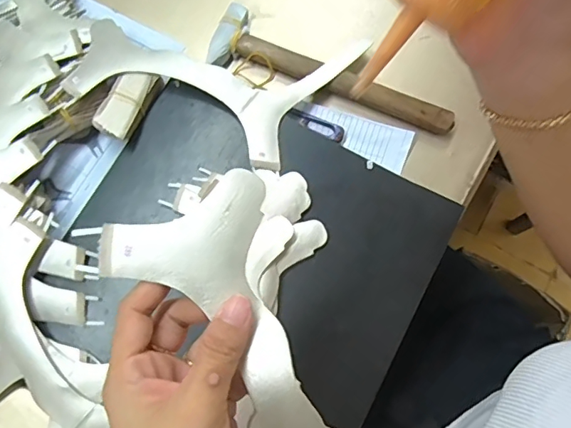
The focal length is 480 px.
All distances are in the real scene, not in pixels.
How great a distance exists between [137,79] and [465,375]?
41.9 cm

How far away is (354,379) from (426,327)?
151mm

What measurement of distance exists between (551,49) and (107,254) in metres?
0.235

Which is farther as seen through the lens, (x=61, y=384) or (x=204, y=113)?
(x=204, y=113)

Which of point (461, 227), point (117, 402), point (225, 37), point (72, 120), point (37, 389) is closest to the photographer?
point (117, 402)

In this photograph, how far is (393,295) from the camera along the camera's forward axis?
428 millimetres

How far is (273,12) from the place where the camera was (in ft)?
1.708

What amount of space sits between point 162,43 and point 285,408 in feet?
1.328

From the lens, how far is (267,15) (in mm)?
518

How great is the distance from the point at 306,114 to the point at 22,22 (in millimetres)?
291

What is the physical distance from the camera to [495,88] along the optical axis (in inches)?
10.14

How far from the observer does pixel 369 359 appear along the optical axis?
40.9 centimetres

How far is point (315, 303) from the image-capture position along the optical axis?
0.418m

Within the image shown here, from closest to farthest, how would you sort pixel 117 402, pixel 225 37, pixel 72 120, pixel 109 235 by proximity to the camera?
pixel 117 402 → pixel 109 235 → pixel 72 120 → pixel 225 37

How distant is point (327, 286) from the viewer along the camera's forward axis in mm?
424

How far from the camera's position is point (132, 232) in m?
0.251

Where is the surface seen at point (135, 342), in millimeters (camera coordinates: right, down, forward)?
(-74, 63, 239)

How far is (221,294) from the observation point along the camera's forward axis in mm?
251

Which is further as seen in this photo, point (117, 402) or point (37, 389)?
point (37, 389)

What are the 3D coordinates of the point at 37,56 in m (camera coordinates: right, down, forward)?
(-0.234, -0.149, 0.457)

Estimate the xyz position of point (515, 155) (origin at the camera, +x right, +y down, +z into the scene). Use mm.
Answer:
(137, -35, 288)

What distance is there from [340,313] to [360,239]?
0.228ft
